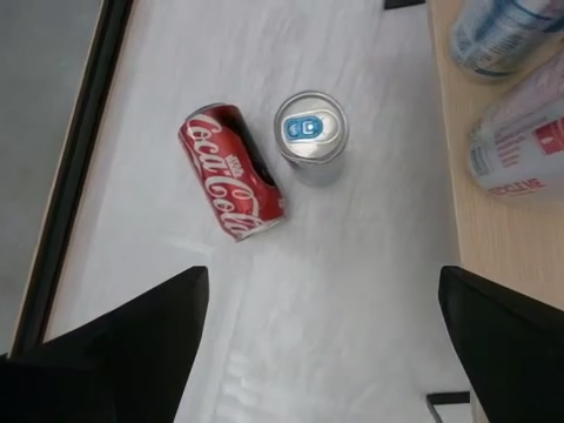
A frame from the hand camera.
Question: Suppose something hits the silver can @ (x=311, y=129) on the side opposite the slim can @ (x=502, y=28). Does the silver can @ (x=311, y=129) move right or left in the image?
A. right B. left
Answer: A.

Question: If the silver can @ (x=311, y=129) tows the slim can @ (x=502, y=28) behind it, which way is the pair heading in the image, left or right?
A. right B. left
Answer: B.

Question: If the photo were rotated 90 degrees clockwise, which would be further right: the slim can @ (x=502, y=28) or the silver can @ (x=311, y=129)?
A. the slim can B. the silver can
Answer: A.

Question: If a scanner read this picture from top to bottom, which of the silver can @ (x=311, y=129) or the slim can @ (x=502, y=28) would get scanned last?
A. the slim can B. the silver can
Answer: B.

